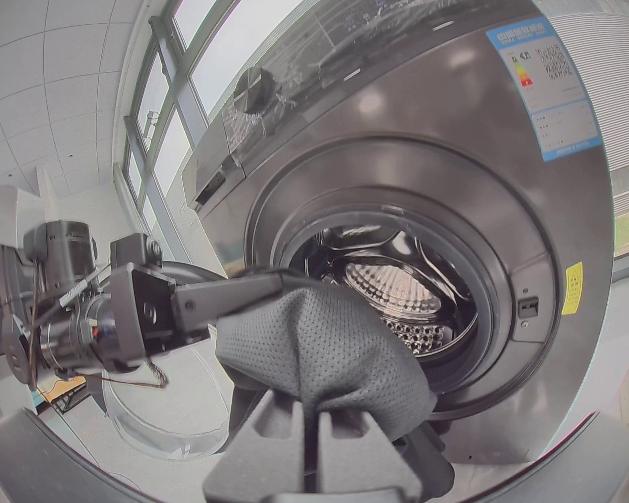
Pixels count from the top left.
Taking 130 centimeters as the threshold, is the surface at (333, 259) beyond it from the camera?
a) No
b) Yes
a
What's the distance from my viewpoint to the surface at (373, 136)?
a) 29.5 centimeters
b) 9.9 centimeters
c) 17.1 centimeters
c
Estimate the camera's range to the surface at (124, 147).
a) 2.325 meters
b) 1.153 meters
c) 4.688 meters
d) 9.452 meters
a
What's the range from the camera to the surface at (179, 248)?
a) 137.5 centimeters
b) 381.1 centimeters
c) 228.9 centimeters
c
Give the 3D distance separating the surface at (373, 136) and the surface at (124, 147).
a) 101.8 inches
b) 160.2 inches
b
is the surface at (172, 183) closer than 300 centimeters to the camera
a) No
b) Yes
b
